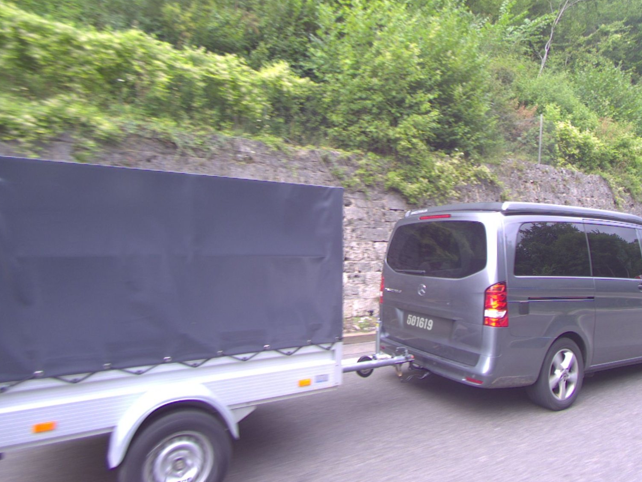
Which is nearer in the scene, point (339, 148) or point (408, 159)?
point (339, 148)

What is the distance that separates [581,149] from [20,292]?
1536cm

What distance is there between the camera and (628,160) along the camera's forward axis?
14422 millimetres

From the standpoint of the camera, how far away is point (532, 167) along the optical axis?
11.4m

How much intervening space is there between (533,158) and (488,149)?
2720mm

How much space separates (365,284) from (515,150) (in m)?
12.2

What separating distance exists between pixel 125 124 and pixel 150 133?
0.37m

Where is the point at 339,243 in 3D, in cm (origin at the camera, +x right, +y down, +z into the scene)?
(13, 2, 286)

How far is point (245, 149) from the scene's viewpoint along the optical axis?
7.56 meters

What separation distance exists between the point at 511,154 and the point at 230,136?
8.21 metres

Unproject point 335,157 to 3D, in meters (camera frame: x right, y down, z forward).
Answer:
(0.31, -1.58, 8.38)

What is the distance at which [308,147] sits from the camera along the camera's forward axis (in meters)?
8.18

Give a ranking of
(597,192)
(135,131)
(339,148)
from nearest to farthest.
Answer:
(135,131) → (339,148) → (597,192)

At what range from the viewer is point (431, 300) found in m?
3.12

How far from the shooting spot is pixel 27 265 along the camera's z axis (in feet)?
7.37

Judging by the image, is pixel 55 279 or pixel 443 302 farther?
pixel 443 302

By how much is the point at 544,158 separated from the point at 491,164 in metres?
3.78

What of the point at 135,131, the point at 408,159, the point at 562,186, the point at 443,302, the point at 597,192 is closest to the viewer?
the point at 443,302

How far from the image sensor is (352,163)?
860 cm

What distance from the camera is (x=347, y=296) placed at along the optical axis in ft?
9.17

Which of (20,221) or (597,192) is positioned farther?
(597,192)

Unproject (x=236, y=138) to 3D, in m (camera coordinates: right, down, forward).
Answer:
(-1.45, -1.71, 7.52)

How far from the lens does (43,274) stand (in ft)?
7.37
